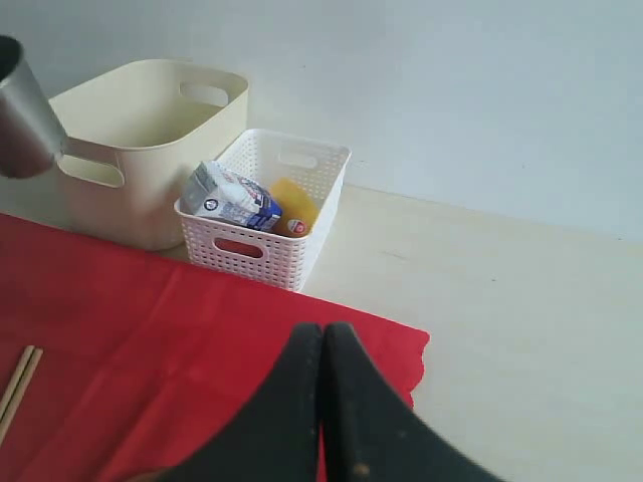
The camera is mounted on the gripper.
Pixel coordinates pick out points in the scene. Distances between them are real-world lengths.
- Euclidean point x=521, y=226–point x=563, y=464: 13.4 inches
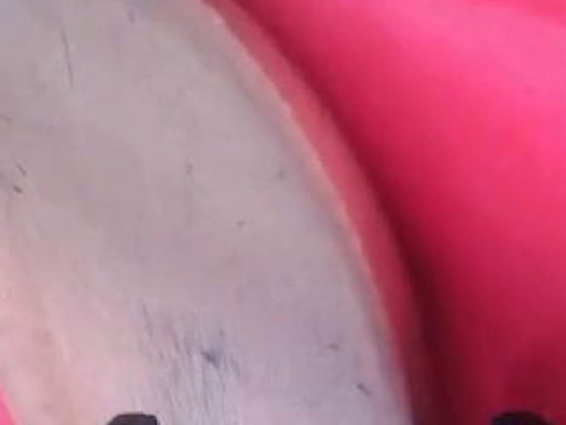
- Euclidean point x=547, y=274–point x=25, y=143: 4.9 inches
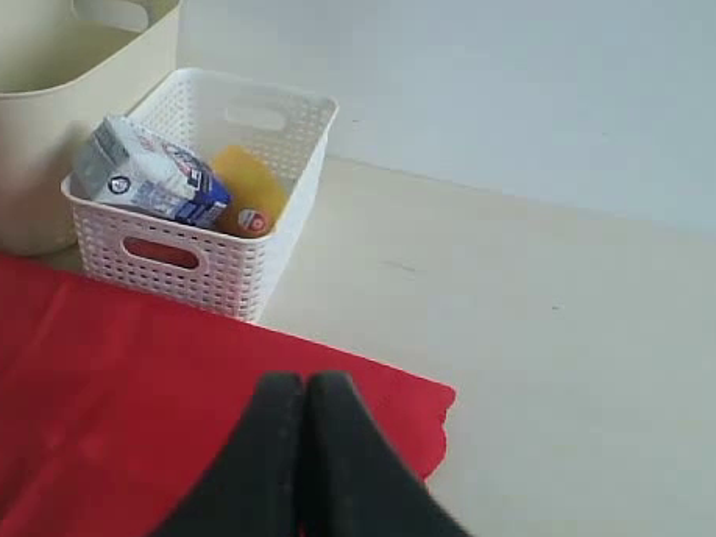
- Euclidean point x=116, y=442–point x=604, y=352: 13.5 inches
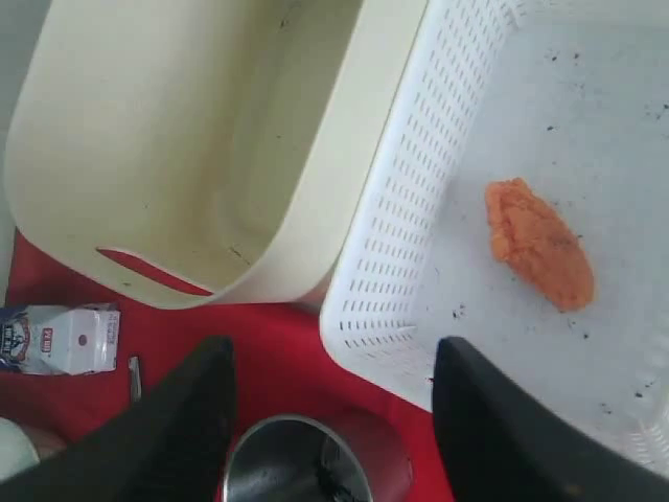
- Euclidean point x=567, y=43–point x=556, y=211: 3.7 inches
